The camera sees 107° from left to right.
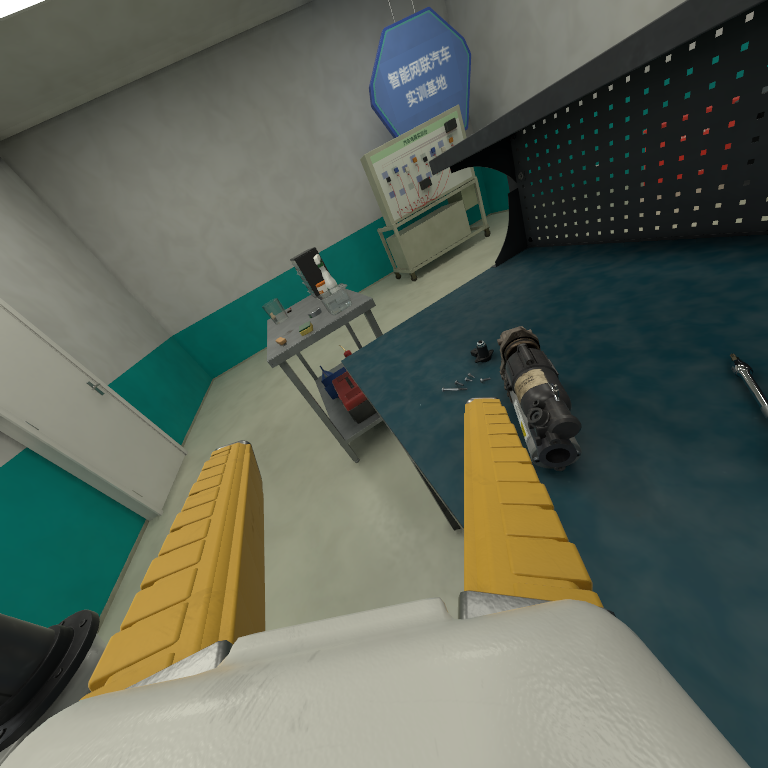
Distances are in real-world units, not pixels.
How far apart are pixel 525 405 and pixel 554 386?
4.2 centimetres

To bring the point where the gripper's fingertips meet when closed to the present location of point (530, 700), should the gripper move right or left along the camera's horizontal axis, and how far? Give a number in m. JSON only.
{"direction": "right", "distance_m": 0.029}

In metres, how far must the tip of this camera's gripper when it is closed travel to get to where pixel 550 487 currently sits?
0.35

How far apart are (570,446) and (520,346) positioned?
6.35 inches

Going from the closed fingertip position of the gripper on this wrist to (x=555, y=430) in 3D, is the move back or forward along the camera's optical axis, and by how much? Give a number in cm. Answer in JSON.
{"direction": "forward", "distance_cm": 13.7}

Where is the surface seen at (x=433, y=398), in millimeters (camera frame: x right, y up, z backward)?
(116, -34, -654)

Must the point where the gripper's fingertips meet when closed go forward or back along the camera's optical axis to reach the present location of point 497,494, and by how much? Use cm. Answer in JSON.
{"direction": "back", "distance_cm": 8.5}

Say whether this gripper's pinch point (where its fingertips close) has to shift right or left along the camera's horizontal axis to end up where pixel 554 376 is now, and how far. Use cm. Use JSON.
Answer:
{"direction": "right", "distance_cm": 23.1}

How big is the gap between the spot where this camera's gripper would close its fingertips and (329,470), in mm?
1793

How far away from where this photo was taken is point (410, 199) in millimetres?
3940

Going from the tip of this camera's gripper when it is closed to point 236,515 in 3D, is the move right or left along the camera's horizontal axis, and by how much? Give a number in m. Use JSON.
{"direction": "left", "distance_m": 0.037}

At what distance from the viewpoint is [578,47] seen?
3.26m

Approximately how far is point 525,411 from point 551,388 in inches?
1.62

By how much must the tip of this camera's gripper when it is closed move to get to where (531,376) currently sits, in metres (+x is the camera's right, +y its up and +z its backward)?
(0.203, 0.043, -0.198)

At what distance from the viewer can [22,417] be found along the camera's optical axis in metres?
1.81

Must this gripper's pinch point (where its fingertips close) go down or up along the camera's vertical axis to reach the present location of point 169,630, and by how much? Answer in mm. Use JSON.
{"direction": "down", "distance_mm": 17}

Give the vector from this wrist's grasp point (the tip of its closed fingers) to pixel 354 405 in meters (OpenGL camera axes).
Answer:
(-0.165, -0.096, -1.514)

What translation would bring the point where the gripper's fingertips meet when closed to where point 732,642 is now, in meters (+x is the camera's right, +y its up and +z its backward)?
(0.304, -0.183, -0.069)

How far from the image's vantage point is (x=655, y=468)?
0.35 metres

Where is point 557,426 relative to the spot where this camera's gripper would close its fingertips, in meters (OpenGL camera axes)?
(0.197, -0.012, -0.133)
